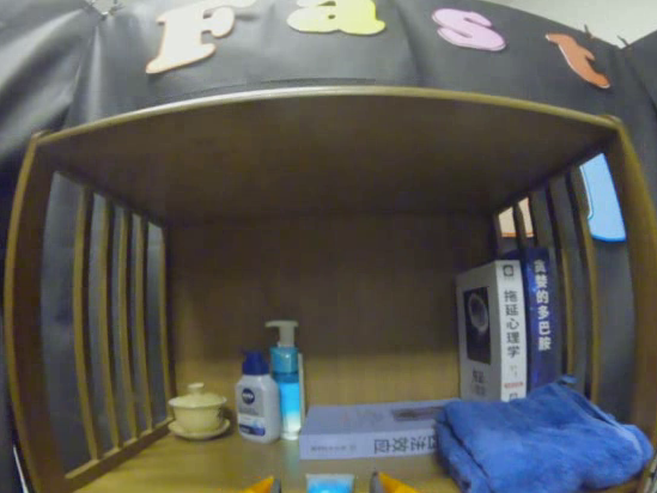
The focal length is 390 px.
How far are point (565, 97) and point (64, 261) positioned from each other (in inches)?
49.52

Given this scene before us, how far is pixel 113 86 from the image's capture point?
2.627 feet

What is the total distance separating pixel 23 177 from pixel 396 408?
0.566 meters

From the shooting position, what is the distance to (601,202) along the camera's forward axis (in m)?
0.749

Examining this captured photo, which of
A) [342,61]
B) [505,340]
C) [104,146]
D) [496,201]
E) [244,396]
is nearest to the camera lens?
[104,146]

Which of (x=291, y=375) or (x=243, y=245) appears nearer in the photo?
(x=291, y=375)

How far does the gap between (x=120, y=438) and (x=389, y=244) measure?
506 millimetres

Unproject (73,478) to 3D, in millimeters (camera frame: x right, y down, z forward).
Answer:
(-250, 233, 250)

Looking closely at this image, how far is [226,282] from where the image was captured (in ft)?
1.997

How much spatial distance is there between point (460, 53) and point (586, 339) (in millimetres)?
861

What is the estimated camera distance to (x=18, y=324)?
250mm

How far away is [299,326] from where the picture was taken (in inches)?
23.25

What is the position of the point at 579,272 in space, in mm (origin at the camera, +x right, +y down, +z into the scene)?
(288, 17, 386)

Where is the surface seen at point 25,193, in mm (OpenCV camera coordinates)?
(-275, -77, 281)

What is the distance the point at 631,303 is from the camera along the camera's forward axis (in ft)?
2.285

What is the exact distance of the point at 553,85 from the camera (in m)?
0.852

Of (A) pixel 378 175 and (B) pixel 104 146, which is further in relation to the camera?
(A) pixel 378 175

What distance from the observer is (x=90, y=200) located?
394 mm

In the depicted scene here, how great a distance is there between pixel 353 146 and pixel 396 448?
1.253 feet

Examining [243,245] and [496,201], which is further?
[243,245]

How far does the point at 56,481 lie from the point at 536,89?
4.023 feet

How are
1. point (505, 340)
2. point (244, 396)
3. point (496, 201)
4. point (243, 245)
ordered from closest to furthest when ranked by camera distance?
point (505, 340) < point (244, 396) < point (496, 201) < point (243, 245)

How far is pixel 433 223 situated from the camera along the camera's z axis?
0.642 meters
